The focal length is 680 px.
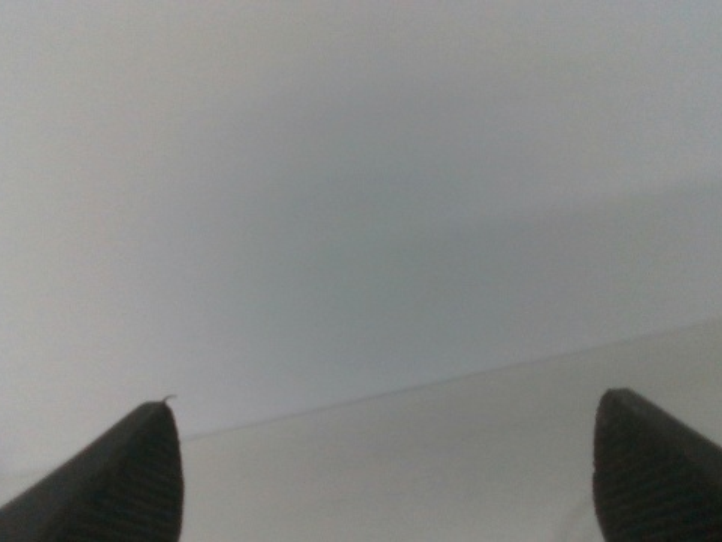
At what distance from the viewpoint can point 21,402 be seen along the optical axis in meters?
0.613

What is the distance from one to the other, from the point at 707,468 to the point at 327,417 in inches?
23.61

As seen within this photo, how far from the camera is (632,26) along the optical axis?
0.580m

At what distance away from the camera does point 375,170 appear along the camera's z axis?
0.588 metres

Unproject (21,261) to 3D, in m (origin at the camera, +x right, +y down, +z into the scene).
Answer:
(-0.274, -0.008, 0.559)

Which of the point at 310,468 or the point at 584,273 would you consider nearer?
the point at 310,468

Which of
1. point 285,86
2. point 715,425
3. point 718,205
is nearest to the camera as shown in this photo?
point 285,86

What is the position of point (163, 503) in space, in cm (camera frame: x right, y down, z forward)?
(-3.1, 3.7, 10.8)

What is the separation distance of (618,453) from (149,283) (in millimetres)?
532

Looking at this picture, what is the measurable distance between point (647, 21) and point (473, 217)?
0.723 ft

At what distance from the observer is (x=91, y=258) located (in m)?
0.570

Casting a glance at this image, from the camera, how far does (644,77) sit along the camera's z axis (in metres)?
0.602

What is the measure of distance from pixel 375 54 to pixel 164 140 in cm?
18.1

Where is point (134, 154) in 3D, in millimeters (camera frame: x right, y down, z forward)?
(-179, -92, 543)

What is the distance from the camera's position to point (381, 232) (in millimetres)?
612

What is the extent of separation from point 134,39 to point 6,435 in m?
0.373

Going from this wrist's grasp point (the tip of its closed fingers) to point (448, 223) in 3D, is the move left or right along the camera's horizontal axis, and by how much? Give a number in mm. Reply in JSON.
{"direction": "right", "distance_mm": 75}

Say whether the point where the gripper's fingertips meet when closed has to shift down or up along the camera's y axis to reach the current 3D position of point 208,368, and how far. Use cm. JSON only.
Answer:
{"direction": "down", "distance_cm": 6.1}

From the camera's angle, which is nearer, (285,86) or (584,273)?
(285,86)

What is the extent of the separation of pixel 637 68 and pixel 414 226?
0.238 metres

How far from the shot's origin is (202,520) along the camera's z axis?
576 millimetres

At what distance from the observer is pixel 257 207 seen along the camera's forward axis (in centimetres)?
58.1

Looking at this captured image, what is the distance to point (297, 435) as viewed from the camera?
652 millimetres

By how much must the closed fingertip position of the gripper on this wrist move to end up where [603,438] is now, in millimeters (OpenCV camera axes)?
(35, -1, -5)

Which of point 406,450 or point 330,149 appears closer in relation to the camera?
point 330,149

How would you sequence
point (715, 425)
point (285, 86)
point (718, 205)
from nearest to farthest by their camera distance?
point (285, 86), point (715, 425), point (718, 205)

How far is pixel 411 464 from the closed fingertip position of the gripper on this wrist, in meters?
0.508
